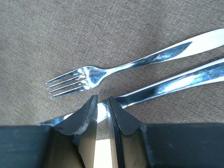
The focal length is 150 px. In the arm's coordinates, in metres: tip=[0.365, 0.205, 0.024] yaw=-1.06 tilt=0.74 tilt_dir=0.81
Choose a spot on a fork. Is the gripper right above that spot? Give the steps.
Fork: pixel (96, 74)
Spot straight below the gripper: (104, 98)
Offset right in the image ≈ -0.008 m
Offset up in the image ≈ 0.025 m
Image right, in the arm's axes = (cos(yaw), sin(yaw)) = (cos(-1.06), sin(-1.06)) = (0.489, -0.872)
Image up, in the arm's axes = (-sin(yaw), cos(yaw)) = (0.872, 0.489)
Move = offset right · image right + offset up · image up = -0.008 · (0.489, -0.872) + 0.025 · (0.872, 0.489) = (0.018, 0.019) m
Target = tip + move = (0.365, 0.205) + (0.018, 0.019) = (0.383, 0.224) m
Length of the move = √(0.018² + 0.019²) = 0.026 m
Lined up (within 0.02 m)? 0.026 ≥ 0.02, so no
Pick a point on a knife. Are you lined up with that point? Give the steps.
Knife: pixel (175, 82)
Spot straight below the gripper: (104, 98)
Offset right in the image ≈ 0.064 m
Offset up in the image ≈ 0.019 m
Image right, in the arm's axes = (cos(yaw), sin(yaw)) = (cos(-1.06), sin(-1.06)) = (0.489, -0.872)
Image up, in the arm's axes = (-sin(yaw), cos(yaw)) = (0.872, 0.489)
Move = offset right · image right + offset up · image up = 0.064 · (0.489, -0.872) + 0.019 · (0.872, 0.489) = (0.048, -0.047) m
Target = tip + move = (0.365, 0.205) + (0.048, -0.047) = (0.413, 0.158) m
Length of the move = √(0.048² + (-0.047)²) = 0.067 m
Lined up (within 0.02 m)? 0.067 ≥ 0.02, so no
